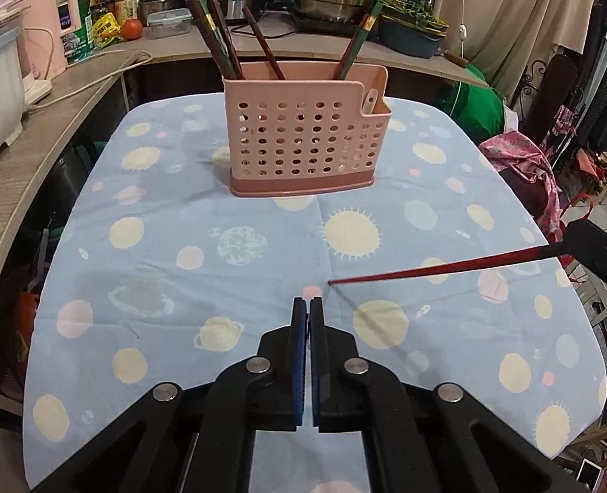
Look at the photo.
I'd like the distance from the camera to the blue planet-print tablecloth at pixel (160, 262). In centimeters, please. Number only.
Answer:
28.5
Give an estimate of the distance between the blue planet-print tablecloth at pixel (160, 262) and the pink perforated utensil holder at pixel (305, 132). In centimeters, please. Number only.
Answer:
20.1
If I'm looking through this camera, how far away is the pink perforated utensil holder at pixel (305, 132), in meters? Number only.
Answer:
0.297
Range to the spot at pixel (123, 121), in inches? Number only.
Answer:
17.7
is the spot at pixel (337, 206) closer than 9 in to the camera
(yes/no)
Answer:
No
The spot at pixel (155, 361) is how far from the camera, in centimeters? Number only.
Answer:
22.5
